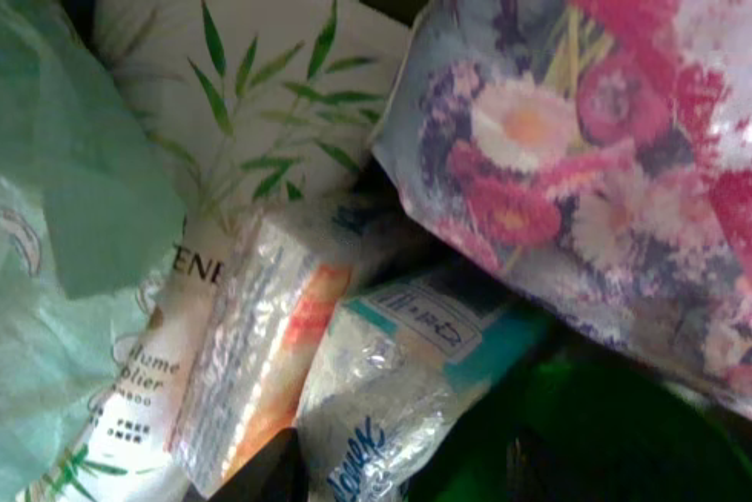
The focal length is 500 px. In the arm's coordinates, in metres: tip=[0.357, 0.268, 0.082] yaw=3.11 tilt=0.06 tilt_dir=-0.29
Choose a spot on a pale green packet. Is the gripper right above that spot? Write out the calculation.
Pale green packet: pixel (51, 209)
Where the gripper would land: (404, 453)
Error right in the picture ≈ -0.053 m
Error up in the picture ≈ 0.048 m
Picture right, in the arm's axes = (cos(yaw), sin(yaw)) = (cos(3.11), sin(3.11)) = (-1.000, 0.032)
Picture up, in the arm's axes = (-sin(yaw), cos(yaw)) = (-0.032, -1.000)
Move = error right × picture right + error up × picture up = -0.053 × (-1.000, 0.032) + 0.048 × (-0.032, -1.000) = (0.051, -0.050) m
New position = tip + move = (0.357, 0.268) + (0.051, -0.050) = (0.408, 0.218) m
Distance to move = √(0.051² + (-0.050)²) = 0.071 m
Lined up (within 0.02 m)? 0.071 ≥ 0.02, so no
